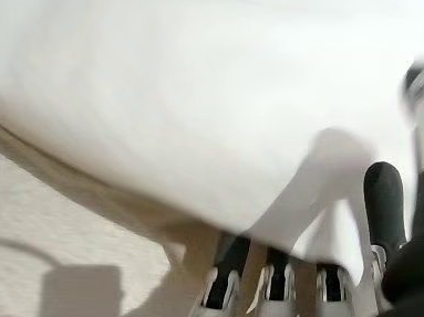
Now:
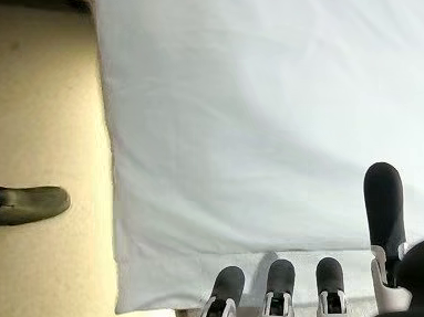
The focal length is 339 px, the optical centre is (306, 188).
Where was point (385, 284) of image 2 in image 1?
on the gripper
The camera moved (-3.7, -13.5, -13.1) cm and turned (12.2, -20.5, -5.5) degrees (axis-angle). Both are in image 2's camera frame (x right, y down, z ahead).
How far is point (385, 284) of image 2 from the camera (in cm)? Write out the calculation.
Match in image 1: it moves with the camera, so can't triangulate
Depth by eye ≈ 12.0 cm
